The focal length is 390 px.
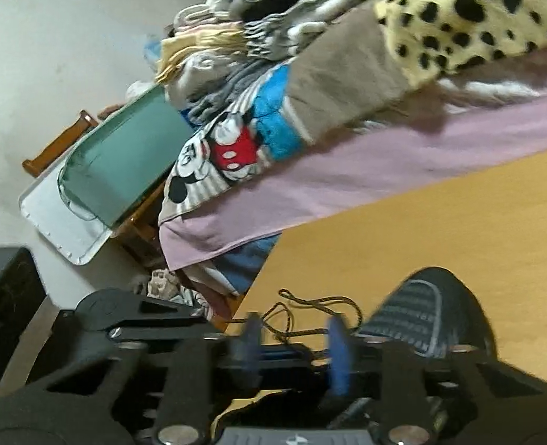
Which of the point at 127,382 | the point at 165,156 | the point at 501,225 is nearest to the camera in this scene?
the point at 127,382

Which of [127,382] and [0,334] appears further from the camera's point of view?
[0,334]

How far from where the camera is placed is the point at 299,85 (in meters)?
0.54

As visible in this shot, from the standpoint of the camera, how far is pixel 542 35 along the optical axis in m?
0.32

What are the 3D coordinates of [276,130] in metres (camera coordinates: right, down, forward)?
(0.005, -0.140, 0.591)

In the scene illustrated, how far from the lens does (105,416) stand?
2.30 inches

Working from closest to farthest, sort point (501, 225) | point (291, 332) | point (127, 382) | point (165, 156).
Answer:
point (127, 382)
point (501, 225)
point (291, 332)
point (165, 156)

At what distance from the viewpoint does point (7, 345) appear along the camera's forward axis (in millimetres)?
159

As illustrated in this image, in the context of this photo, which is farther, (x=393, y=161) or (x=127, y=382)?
(x=393, y=161)

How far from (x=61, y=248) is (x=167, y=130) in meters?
0.63

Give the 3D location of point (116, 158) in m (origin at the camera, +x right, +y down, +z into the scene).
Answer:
(-0.549, -0.224, 1.279)

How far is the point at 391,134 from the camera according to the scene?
0.50m

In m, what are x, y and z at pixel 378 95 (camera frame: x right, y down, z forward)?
(0.134, -0.165, 0.473)

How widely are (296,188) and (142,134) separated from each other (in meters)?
0.93

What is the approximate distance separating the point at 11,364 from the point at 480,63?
51.4 centimetres

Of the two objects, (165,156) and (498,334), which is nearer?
(498,334)

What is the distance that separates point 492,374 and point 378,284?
31.6 cm

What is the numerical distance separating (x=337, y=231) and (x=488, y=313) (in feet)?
0.88

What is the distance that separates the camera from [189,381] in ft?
0.25

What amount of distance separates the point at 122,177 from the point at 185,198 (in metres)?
0.64

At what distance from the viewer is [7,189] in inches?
54.16

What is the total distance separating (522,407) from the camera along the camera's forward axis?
0.179 ft

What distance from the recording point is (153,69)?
2004 millimetres
